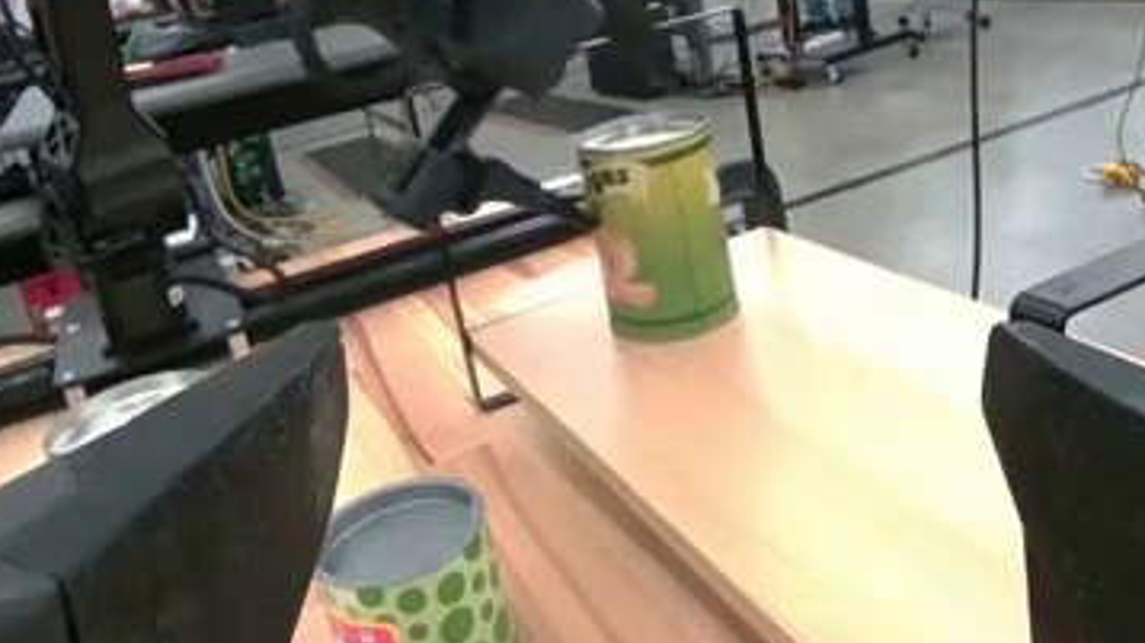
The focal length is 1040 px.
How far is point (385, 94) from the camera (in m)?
1.107
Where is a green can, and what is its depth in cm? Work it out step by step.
Position in the image: (644, 155)
Edges: (595, 237), (721, 217)
Size in the image = √((721 − 595)² + (237 − 217)²) = 128 px
True size ≈ 6.3 cm
Depth = focal length × true size ÷ size in the image = 1040 × 6.3 ÷ 128 = 51.2 cm
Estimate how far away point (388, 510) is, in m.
0.386
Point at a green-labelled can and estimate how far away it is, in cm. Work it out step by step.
Position in the image: (410, 571)
Edges: (331, 623), (502, 579)
Size in the image = √((502 − 331)² + (623 − 579)²) = 177 px
True size ≈ 5.8 cm
Depth = focal length × true size ÷ size in the image = 1040 × 5.8 ÷ 177 = 34.1 cm
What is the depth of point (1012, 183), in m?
3.079
